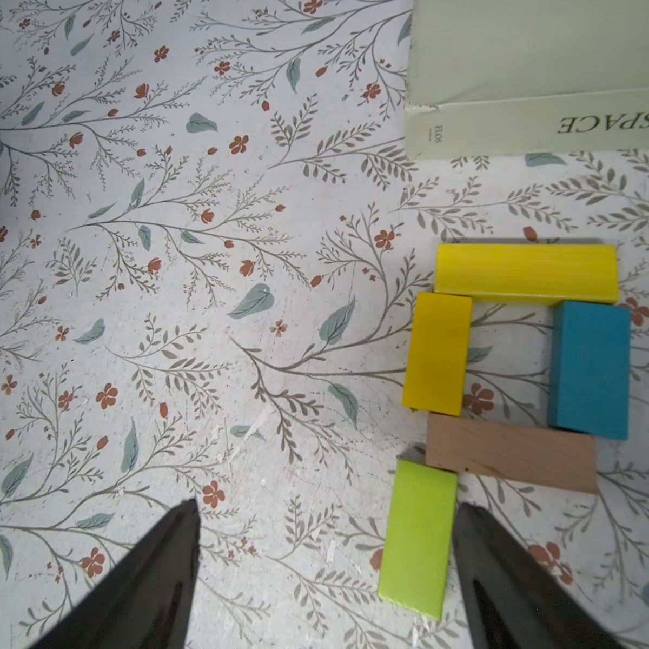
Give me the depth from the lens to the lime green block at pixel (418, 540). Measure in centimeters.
Approx. 17.5 cm.
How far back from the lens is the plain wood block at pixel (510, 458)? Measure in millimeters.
Approx. 176 mm.
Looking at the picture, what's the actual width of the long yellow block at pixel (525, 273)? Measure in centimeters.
Approx. 3.3 cm.
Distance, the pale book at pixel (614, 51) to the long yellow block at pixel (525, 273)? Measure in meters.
Approx. 0.115 m.
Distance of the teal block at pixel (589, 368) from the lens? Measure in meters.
Approx. 0.178 m.
